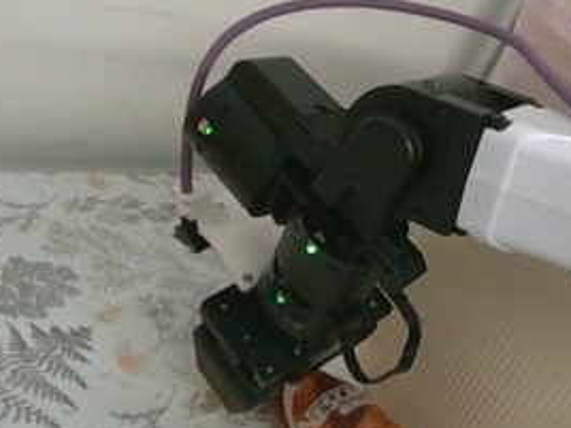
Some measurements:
What's the 3D distance the surface at 427,130 to the surface at 126,64? Give it in cm. Round it. 43
the camera and the surface at 126,64 more than 100 centimetres apart? True or false? false
Give the depth of the surface at 197,194 relative to the camera. Give it in cm. Round it. 53
Between the surface at 60,207 and the surface at 427,130, which is further from where the shot was taken? surface at 60,207
the surface at 535,343 vs the surface at 525,207, which is further away surface at 535,343
How far from the surface at 197,194 is the surface at 535,343? Give it in cm. Round it. 22
I'd like the distance from the camera to the surface at 284,162. Give it in cm. Round it. 41
